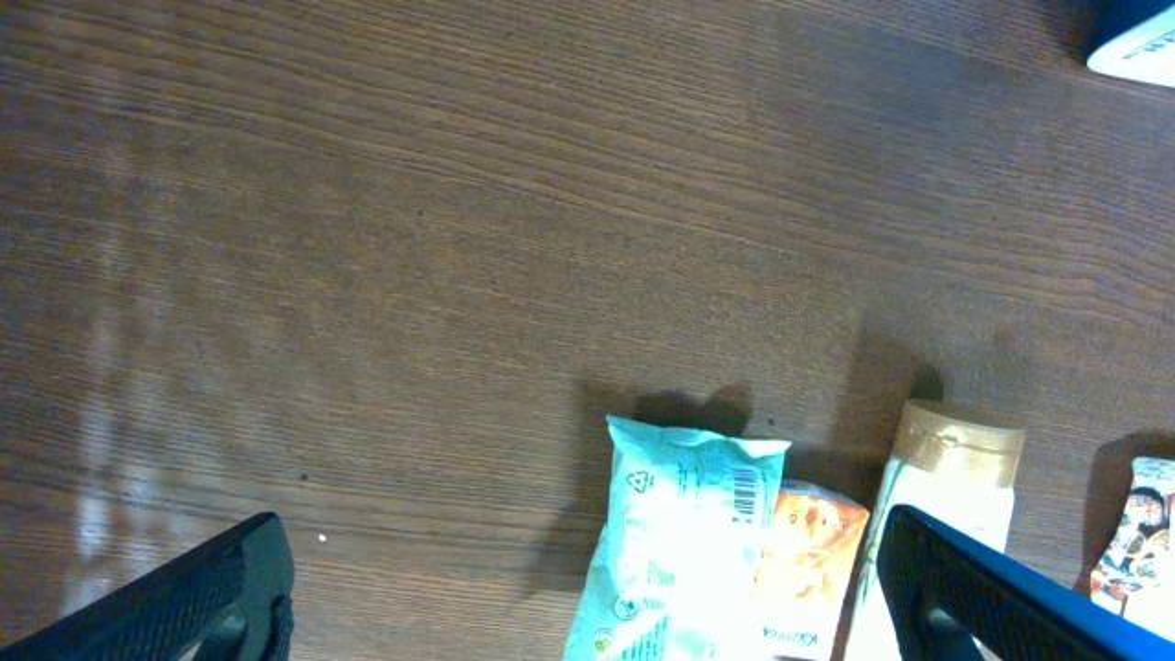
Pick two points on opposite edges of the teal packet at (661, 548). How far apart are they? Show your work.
Physical size: about 6.8 cm
Edges: (599, 540), (757, 562)
Size in the image = sqrt((757 - 599)^2 + (562 - 540)^2) = 160 px
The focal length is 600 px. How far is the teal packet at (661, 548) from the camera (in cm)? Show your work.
Distance from the camera = focal length * physical size / size in the image = 600 * 6.8 / 160 = 25.5 cm
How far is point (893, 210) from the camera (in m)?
0.281
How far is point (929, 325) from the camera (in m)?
0.289
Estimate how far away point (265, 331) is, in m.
0.254
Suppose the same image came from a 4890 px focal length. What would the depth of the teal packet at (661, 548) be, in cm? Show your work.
Distance from the camera = focal length * physical size / size in the image = 4890 * 6.8 / 160 = 207.8 cm
